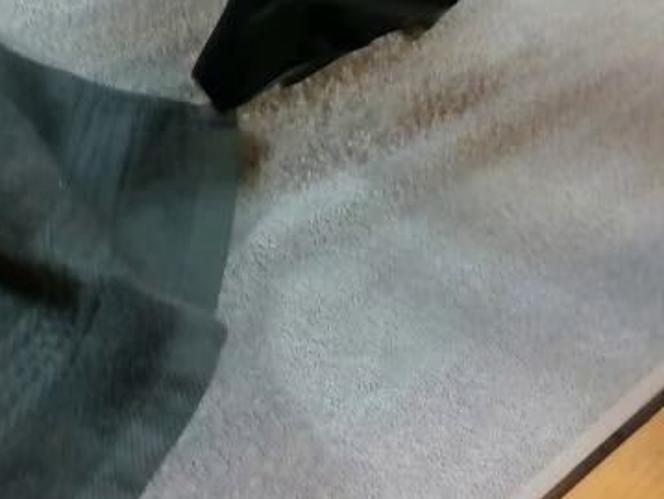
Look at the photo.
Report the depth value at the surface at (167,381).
39.3 cm
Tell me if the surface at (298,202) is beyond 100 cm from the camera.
no
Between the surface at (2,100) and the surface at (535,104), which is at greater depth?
the surface at (535,104)
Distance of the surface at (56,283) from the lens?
39.1 cm
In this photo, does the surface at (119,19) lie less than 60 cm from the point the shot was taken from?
yes
